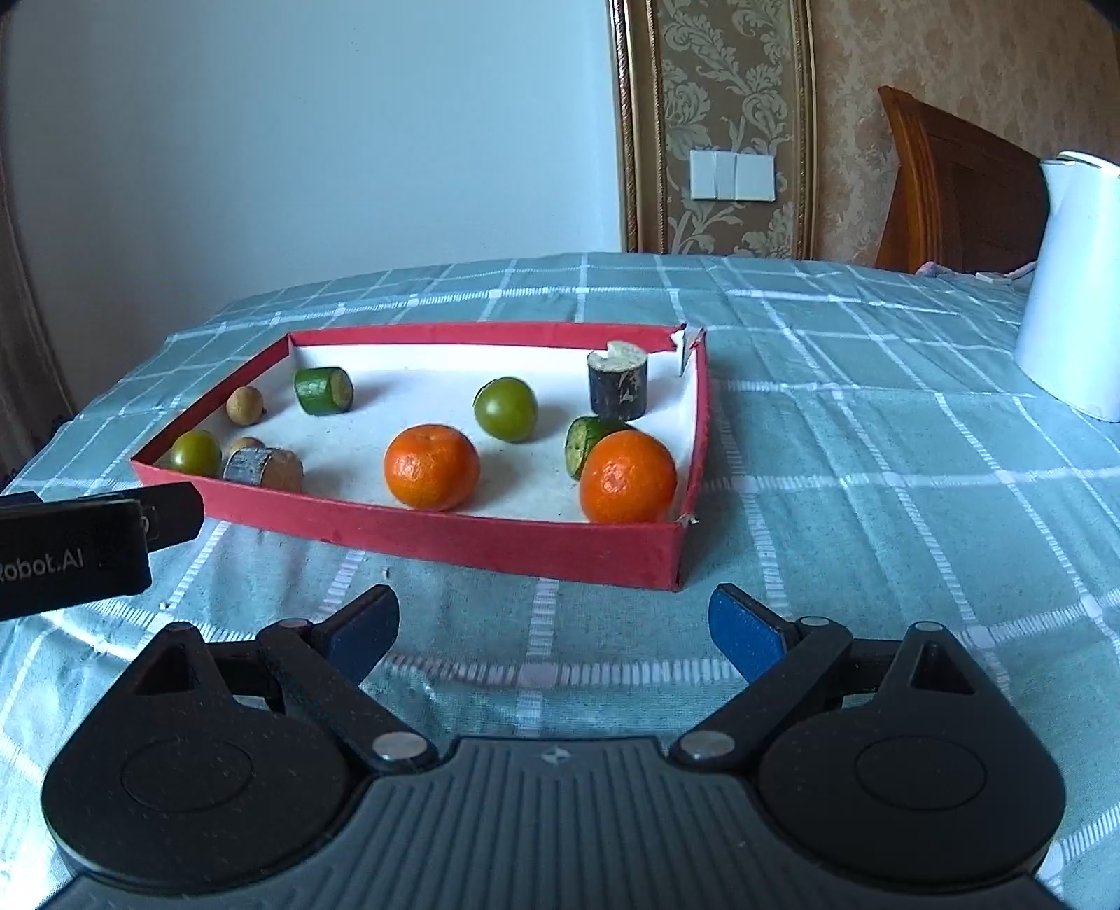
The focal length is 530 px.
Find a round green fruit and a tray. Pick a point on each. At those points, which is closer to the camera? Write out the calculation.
Round green fruit: at (503, 402), depth ≈ 27.3 cm
Tray: at (523, 523), depth ≈ 18.5 cm
Depths: 18.5 < 27.3
Closer to the camera: tray
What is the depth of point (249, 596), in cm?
20.3
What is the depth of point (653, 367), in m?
0.335
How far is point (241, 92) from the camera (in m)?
0.610
